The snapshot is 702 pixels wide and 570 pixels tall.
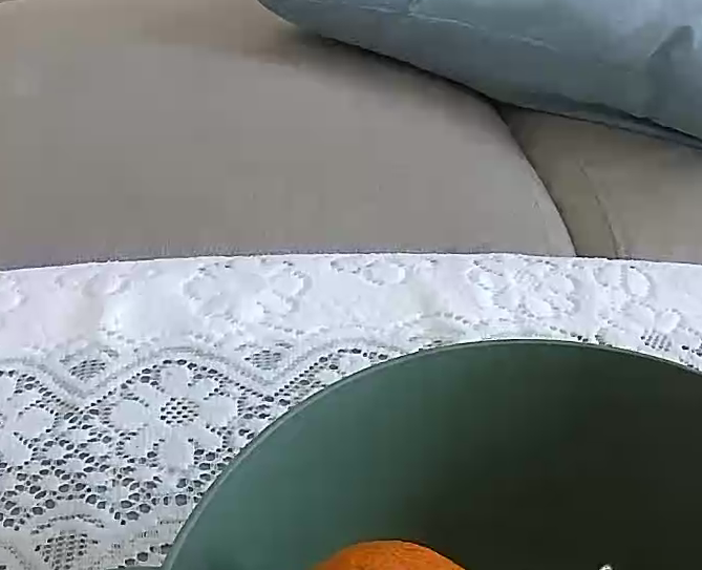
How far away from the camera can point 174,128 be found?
51.1cm

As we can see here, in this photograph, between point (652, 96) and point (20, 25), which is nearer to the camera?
point (652, 96)

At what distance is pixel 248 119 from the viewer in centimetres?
52.9

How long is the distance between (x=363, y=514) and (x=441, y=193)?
1.026 ft

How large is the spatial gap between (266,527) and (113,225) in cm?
28.6

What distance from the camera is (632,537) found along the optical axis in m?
0.226

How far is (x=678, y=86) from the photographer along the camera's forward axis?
0.533m

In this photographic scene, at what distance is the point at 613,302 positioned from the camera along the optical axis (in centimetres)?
38.8

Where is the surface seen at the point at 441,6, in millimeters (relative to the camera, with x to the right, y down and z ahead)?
(65, -217, 576)

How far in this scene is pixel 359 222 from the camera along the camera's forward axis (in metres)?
0.449

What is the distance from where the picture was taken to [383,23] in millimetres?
593

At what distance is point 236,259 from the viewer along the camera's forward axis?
39.2 centimetres

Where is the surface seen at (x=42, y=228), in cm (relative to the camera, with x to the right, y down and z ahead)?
(-17.2, -3.8, 41.7)

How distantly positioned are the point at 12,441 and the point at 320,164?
0.900 ft

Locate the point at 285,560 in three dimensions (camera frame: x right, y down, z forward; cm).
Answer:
(-1.6, 6.6, 18.2)

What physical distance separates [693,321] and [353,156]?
23.6 centimetres

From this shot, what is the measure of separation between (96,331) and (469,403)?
0.192 m

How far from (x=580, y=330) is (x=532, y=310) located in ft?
0.084

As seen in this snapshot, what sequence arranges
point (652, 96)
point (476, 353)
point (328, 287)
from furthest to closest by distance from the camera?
point (652, 96) → point (328, 287) → point (476, 353)

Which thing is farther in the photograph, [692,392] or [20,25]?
[20,25]

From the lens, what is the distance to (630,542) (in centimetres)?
22.7

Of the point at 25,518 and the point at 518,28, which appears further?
the point at 518,28

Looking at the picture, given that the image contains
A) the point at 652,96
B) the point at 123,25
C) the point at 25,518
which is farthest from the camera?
the point at 123,25
